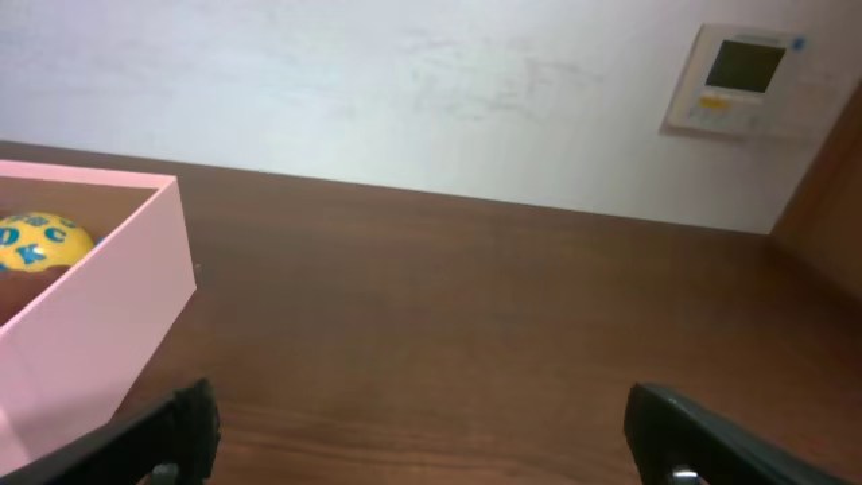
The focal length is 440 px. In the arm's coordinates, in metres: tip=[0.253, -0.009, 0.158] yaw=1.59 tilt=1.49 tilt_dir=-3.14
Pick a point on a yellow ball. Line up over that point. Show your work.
Yellow ball: pixel (43, 240)
Spot straight below the gripper: below the picture
Gap right in the picture: about -0.245 m
Gap up in the picture: about 0.186 m
Picture right, in the arm's axes = (cos(yaw), sin(yaw)) = (cos(1.59), sin(1.59)) = (-0.019, 1.000)
Picture up, in the arm's axes = (-sin(yaw), cos(yaw)) = (-1.000, -0.019)
Move = gap right * picture right + gap up * picture up = -0.245 * (-0.019, 1.000) + 0.186 * (-1.000, -0.019) = (-0.181, -0.249) m
Goal = tip + move = (0.253, -0.009) + (-0.181, -0.249) = (0.072, -0.258) m
Length of the move = sqrt((-0.181)^2 + (-0.249)^2) = 0.308 m
Lined up to begin with (within 0.02 m)? 0.308 >= 0.02, so no
